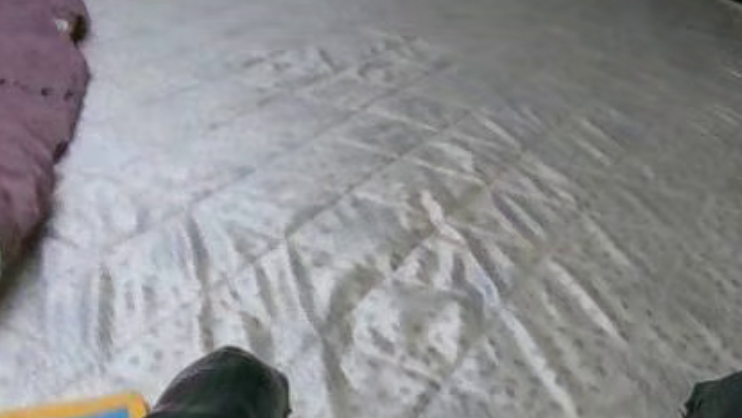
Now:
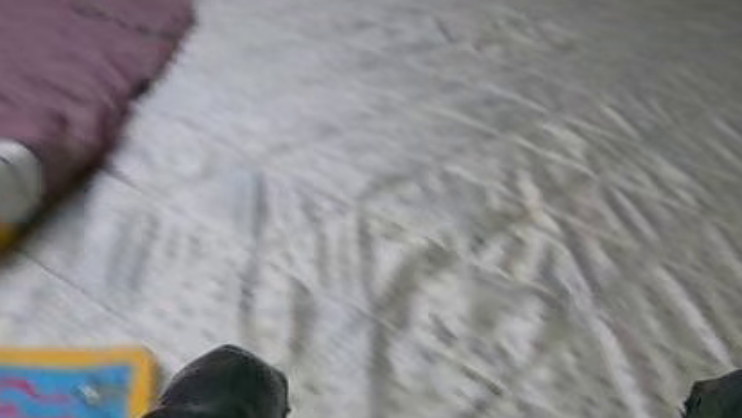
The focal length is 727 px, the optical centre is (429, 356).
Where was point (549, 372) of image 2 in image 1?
[475, 362]
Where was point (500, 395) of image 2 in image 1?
[439, 387]
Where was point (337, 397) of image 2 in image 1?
[306, 408]
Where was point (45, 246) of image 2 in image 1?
[14, 314]
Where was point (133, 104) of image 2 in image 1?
[57, 168]
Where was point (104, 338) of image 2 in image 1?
[93, 388]
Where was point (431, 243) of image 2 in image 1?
[357, 265]
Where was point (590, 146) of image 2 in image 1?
[478, 158]
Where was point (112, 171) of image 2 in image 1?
[55, 236]
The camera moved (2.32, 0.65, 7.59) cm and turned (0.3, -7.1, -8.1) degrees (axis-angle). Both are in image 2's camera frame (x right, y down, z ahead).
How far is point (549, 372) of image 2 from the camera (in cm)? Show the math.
In image 1: (475, 362)
Lens distortion: small
Corrected for the turn = (475, 362) rotated by (-0.3, 7.1, 8.1) degrees = (565, 379)
Parallax in x = 565 − 549 = 16 px
Pixels from centre = 565 − 429 = 136 px
Depth = (focal length × move right − pixels from centre × move ahead) / parallax = (727 × 2.32 − 136 × 7.59) / 16 = (1686.64 − 1032.24) / 16 = 654.4 / 16 = 40.9 cm
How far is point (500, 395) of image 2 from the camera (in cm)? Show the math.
In image 1: (439, 387)
Lens distortion: small
Corrected for the turn = (439, 387) rotated by (-0.3, 7.1, 8.1) degrees = (525, 399)
Parallax in x = 525 − 500 = 25 px
Pixels from centre = 525 − 429 = 96 px
Depth = (focal length × move right − pixels from centre × move ahead) / parallax = (727 × 2.32 − 96 × 7.59) / 25 = (1686.64 − 728.64) / 25 = 958 / 25 = 38.3 cm
